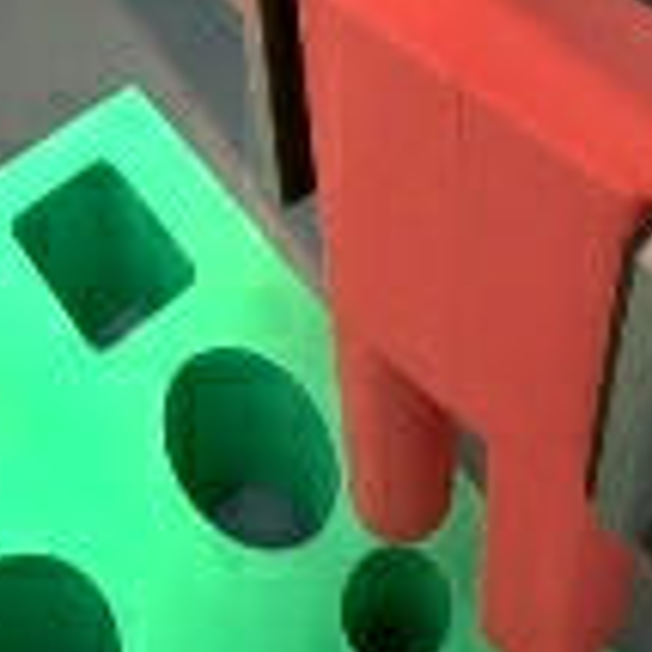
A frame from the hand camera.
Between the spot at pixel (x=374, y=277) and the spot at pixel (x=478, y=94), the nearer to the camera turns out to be the spot at pixel (x=478, y=94).
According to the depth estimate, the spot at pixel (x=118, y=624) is 0.227 metres from the camera.
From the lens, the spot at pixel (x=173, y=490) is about 0.245 metres away.
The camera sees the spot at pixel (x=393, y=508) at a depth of 0.193 metres.
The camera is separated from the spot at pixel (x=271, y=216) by 0.365 metres.
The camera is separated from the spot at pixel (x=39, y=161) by 0.310 metres.
